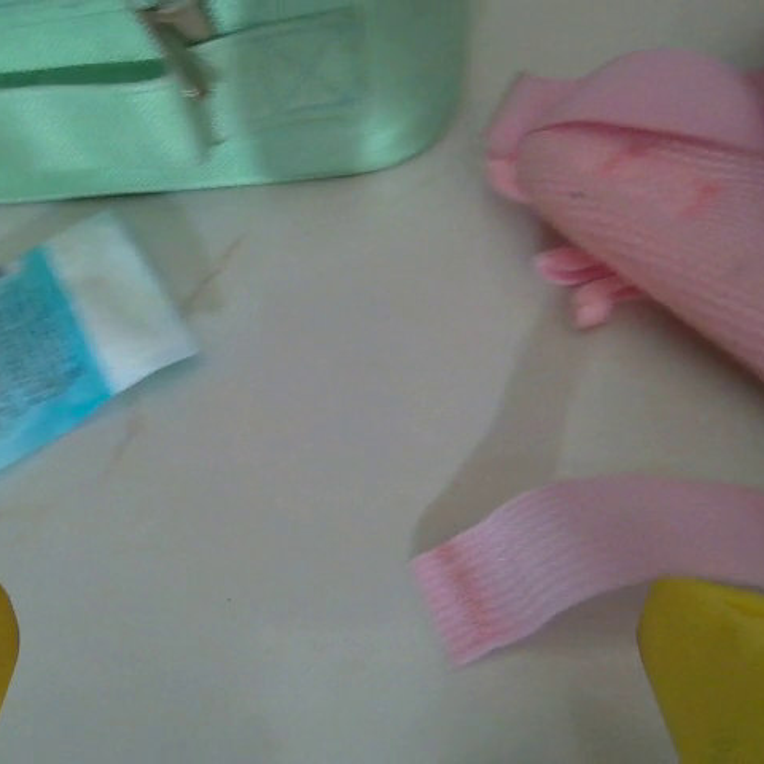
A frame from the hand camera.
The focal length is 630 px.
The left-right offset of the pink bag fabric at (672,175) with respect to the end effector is 9.0 cm to the right.
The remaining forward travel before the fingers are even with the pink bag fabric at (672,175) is 9.9 cm.
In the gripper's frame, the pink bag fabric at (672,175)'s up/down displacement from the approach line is 5.0 cm up.
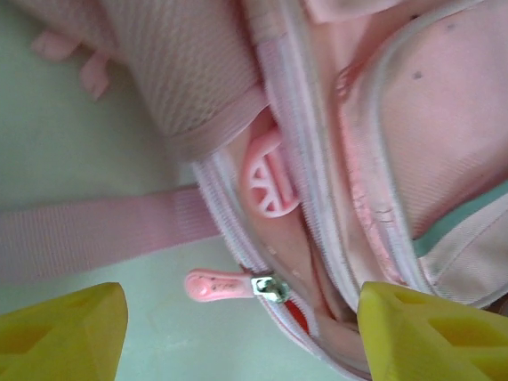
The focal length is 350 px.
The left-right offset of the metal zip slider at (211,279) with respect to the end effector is 1.3 cm to the left.
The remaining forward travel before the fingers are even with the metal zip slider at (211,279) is 4.6 cm.
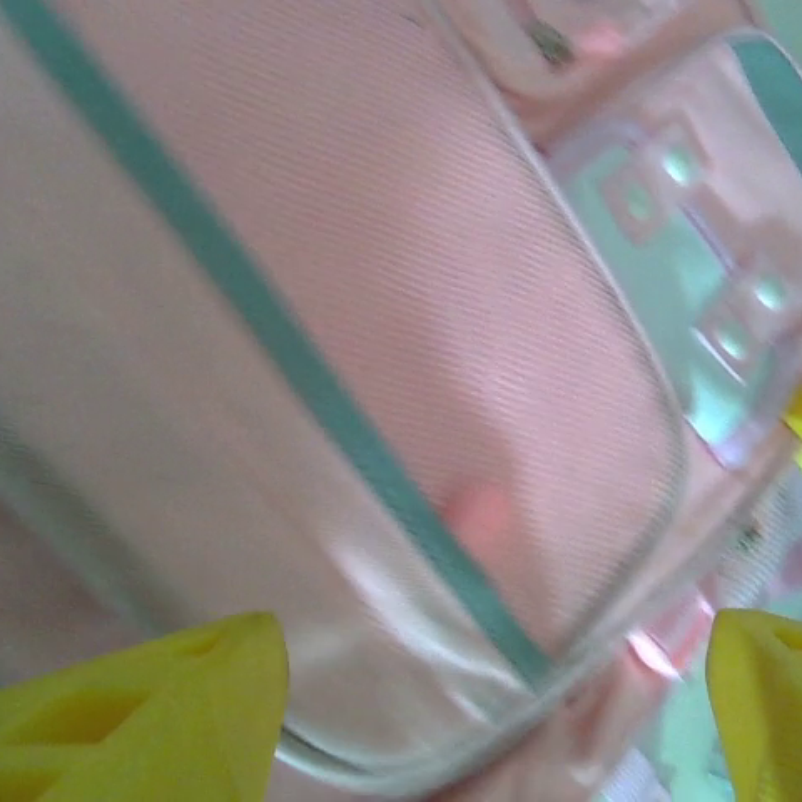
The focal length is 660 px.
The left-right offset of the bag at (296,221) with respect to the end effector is 4.7 cm to the left.
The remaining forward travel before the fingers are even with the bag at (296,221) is 8.9 cm.
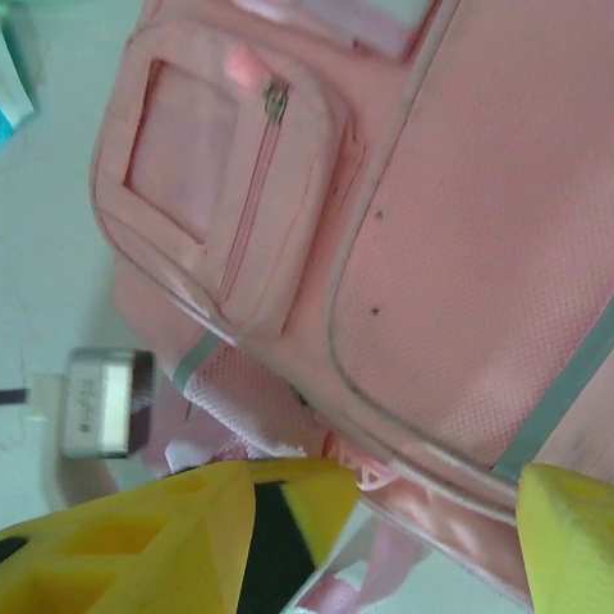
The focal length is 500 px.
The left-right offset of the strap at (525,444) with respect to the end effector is 5.2 cm to the right.
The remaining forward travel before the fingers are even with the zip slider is 17.8 cm.
